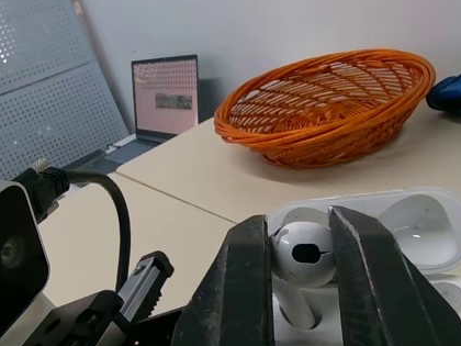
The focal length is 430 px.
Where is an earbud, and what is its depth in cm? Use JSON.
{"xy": [302, 245], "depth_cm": 9.1}
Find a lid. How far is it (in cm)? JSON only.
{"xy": [431, 223], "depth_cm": 10.6}
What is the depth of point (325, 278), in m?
0.092
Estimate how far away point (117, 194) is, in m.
0.226
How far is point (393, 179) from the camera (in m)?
0.465
